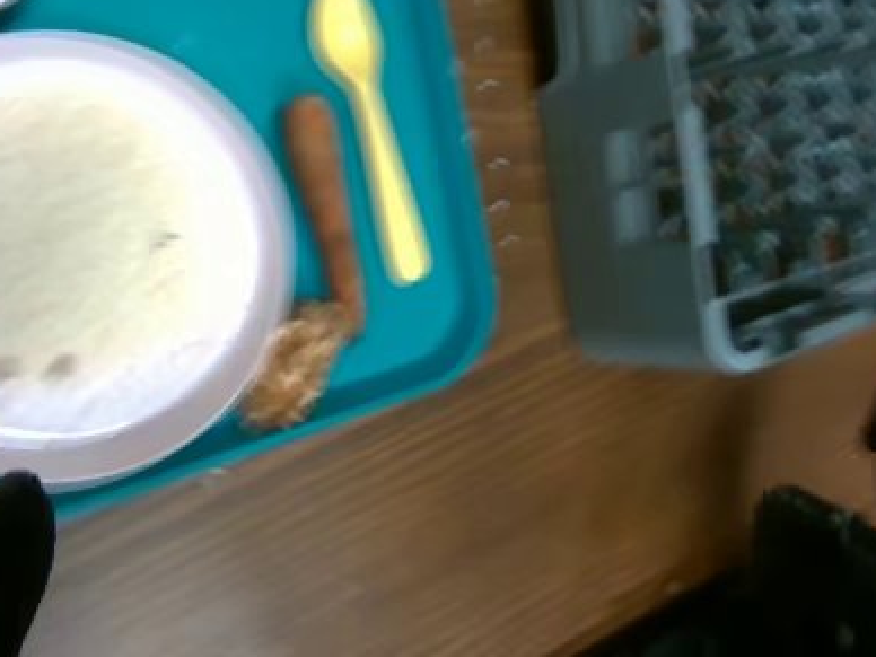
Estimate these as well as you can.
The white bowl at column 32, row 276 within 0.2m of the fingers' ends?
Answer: nope
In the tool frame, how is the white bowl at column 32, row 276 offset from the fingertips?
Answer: left: 0.157m, down: 0.073m and forward: 0.203m
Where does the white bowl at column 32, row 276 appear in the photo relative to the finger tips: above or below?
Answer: above
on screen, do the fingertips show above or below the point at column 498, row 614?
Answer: above
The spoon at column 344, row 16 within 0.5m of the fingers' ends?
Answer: yep
